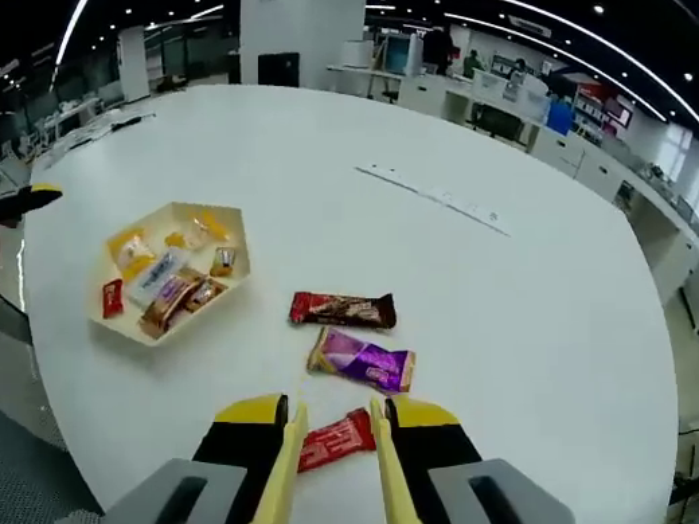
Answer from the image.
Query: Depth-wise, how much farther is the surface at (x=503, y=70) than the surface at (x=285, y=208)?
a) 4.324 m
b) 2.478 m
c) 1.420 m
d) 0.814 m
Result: a)
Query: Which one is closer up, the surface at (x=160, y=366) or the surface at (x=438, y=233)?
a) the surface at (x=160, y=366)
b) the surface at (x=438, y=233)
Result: a)
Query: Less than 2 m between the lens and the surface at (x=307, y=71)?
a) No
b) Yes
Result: a)
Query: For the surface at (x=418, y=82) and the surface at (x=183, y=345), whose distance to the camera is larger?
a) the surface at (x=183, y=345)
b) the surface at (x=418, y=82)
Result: b)
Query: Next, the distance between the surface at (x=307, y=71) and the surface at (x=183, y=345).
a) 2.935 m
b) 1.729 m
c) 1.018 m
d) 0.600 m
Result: a)
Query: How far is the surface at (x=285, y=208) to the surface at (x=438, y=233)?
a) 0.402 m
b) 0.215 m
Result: b)
